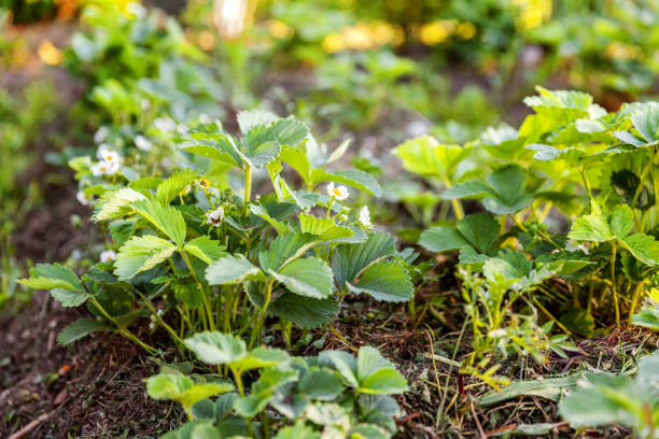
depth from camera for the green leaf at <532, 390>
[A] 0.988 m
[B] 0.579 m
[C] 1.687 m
B
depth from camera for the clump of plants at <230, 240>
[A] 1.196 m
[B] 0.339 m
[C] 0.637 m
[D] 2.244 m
C
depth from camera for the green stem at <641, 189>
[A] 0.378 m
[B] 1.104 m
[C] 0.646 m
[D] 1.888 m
C
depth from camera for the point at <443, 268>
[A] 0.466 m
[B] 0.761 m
B
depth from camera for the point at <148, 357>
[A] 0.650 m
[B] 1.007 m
A
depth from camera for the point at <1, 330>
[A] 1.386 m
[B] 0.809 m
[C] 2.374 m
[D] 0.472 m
B
